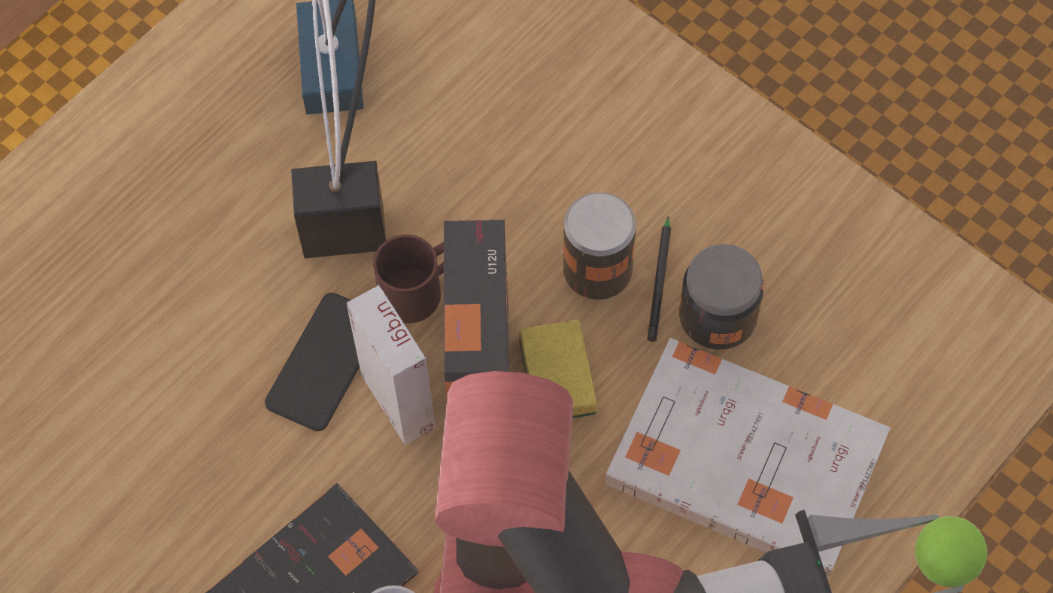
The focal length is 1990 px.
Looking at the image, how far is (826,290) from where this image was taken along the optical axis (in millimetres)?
2116

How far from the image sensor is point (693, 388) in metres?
2.037

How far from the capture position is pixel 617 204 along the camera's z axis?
2.039m

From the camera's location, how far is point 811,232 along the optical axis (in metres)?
2.147

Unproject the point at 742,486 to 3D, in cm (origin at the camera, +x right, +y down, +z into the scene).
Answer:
(21.7, 19.0, 198.9)

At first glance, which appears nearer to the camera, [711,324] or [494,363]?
[494,363]

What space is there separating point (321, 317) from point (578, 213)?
29.8 cm

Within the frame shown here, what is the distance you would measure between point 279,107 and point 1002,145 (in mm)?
1457

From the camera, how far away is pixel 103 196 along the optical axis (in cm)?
217.6

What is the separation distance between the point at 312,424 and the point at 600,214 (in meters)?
0.366

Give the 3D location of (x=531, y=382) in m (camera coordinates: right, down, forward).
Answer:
(0.004, 0.068, 1.571)

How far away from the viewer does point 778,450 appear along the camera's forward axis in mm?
2006

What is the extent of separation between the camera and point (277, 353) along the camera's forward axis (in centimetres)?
209.1

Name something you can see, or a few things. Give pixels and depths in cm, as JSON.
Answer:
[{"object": "book", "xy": [743, 451], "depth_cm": 200.6}, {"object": "box", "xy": [474, 299], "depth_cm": 189.0}]

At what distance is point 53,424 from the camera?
6.751 feet

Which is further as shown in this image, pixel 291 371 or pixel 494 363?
pixel 291 371

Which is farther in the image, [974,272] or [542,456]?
[974,272]

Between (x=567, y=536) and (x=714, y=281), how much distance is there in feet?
1.690
